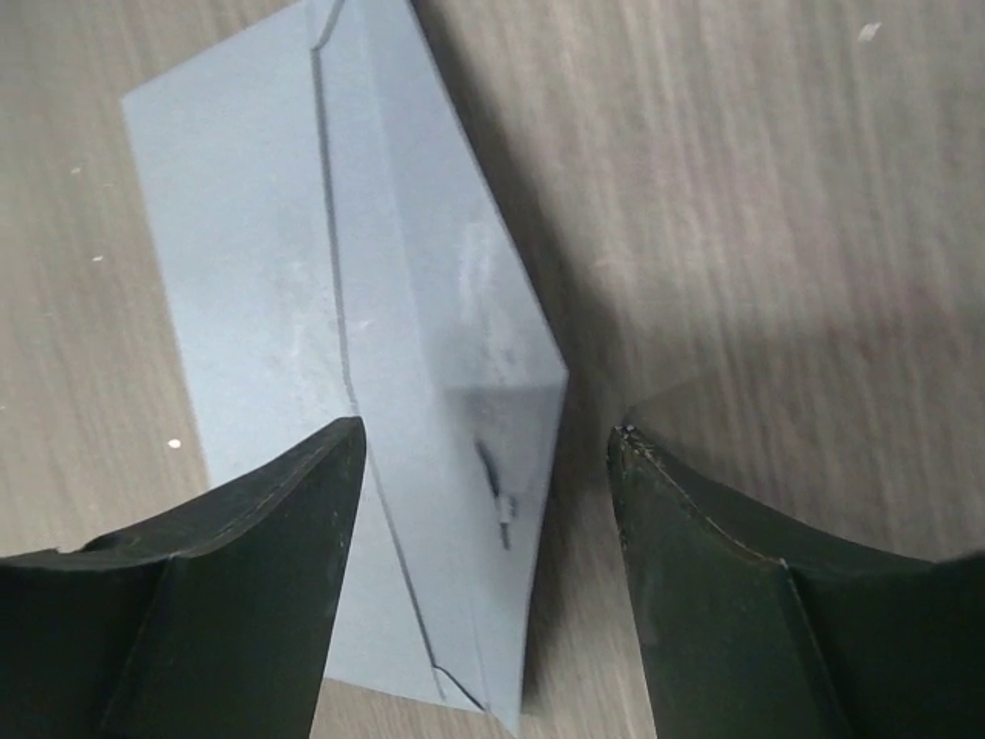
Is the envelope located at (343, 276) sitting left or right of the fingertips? left
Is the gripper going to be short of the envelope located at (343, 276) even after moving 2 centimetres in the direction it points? yep
